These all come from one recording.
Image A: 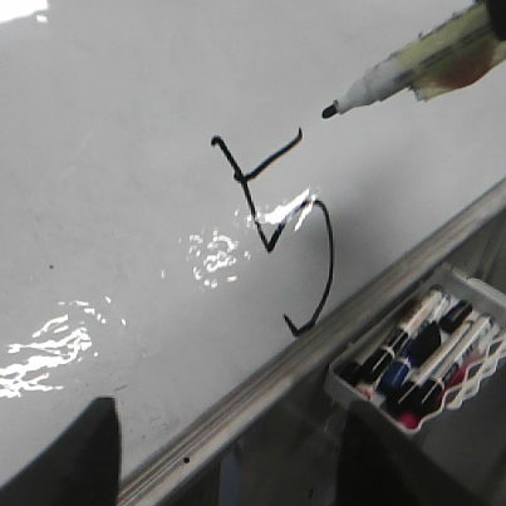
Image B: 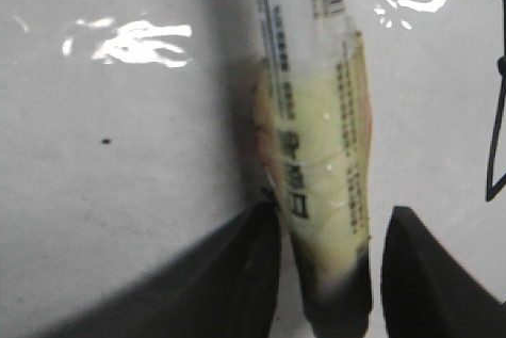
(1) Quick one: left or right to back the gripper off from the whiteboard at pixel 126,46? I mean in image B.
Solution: Right.
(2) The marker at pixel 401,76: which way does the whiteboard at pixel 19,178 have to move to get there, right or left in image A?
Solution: Right.
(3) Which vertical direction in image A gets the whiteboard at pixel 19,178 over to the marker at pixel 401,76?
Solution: Up.
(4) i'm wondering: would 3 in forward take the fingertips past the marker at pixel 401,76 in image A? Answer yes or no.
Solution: No.
